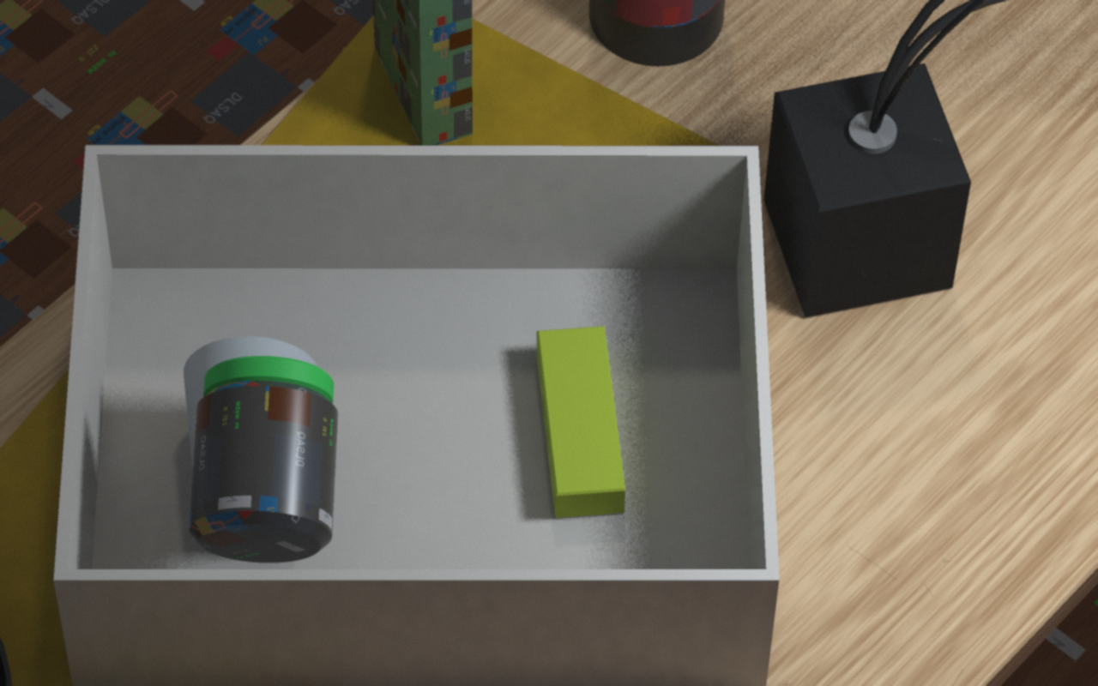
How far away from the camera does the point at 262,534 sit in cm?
216.3

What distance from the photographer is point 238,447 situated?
2159 millimetres

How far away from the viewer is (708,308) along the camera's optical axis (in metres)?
2.391

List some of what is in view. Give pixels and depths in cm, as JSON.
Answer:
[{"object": "jar", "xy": [264, 460], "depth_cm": 215.4}]

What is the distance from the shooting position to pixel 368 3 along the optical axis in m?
3.674

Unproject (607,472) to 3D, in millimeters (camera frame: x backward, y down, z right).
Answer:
(-2290, 77, 35)

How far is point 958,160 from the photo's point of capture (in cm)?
232.0

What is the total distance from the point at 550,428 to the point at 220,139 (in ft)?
4.366

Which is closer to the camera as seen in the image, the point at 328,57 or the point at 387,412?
the point at 387,412

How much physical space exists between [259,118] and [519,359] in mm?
1272

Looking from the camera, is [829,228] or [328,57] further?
[328,57]

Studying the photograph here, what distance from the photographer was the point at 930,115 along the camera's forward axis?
233.9cm

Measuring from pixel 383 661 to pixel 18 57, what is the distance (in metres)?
1.537

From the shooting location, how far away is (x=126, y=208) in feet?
7.709

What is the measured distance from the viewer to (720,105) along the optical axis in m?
2.485

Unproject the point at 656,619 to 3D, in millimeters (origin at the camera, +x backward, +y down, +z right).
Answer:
(-2181, 155, 60)

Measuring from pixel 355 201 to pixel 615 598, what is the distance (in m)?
0.331

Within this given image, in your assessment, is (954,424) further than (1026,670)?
No
